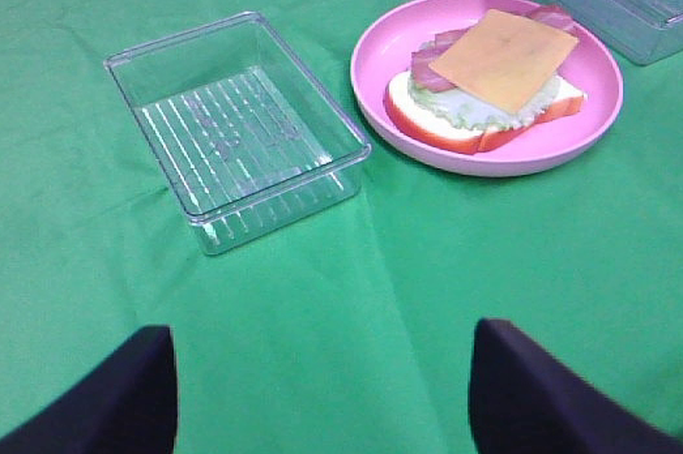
Measured left/right from the fingertips, the bread slice at (419, 121) sits 8.1 cm to the right.
The forward distance from the fingertips along the tool axis to the bread slice at (419, 121) is 37.5 cm.
